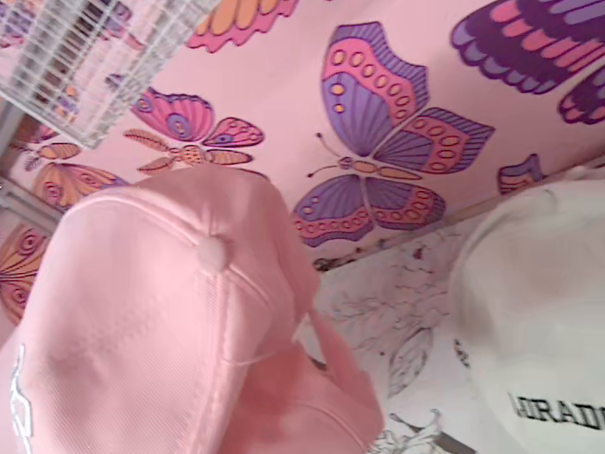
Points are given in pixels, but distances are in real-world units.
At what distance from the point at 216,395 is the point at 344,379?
0.237 feet

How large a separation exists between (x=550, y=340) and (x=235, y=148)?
1.359 feet

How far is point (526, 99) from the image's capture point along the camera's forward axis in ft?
1.58

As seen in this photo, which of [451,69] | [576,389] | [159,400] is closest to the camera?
[159,400]

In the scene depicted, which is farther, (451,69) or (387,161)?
(387,161)

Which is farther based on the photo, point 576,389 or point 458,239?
point 458,239

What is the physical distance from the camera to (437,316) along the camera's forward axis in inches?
21.13

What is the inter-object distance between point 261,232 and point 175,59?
14.02 inches

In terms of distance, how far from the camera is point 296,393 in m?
0.25

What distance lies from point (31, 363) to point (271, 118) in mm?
386

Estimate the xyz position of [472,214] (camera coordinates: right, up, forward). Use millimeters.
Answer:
(172, 12, 601)

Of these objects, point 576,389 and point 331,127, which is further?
point 331,127

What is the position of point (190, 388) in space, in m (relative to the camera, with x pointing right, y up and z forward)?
(-0.044, -0.059, 0.231)

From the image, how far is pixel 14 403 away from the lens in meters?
0.25

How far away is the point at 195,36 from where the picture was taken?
532 millimetres

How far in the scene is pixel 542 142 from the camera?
1.681 ft

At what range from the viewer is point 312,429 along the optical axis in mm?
250

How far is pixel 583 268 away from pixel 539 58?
21.0 centimetres

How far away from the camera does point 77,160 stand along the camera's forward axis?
29.42 inches

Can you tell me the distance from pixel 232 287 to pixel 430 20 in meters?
0.30

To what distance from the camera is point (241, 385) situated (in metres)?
0.23

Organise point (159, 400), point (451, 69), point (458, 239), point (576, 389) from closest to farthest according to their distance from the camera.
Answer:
point (159, 400) → point (576, 389) → point (451, 69) → point (458, 239)

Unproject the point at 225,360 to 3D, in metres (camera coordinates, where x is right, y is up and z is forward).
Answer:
(-0.030, -0.048, 0.228)
